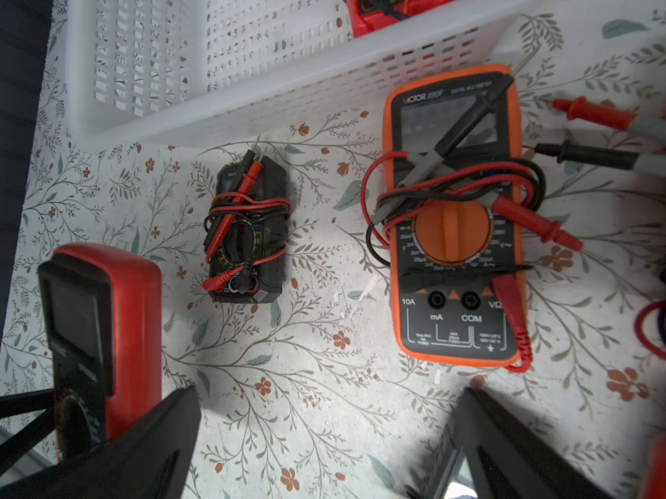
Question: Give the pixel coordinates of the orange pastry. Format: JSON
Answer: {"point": null}

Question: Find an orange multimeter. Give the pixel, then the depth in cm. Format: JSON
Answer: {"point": [453, 224], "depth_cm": 17.3}

